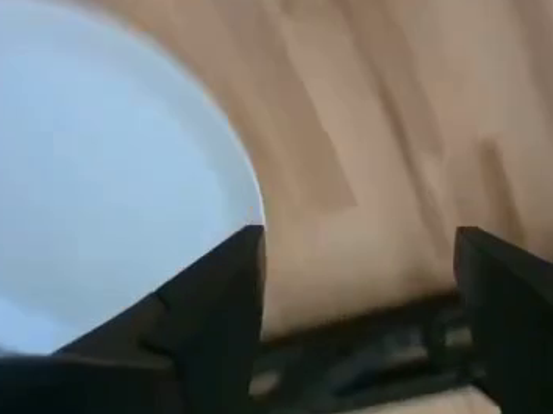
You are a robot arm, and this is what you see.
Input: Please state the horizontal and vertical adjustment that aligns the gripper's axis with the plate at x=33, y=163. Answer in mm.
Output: left: 193; down: 57
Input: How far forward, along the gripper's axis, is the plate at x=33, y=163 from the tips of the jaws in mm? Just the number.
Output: 201
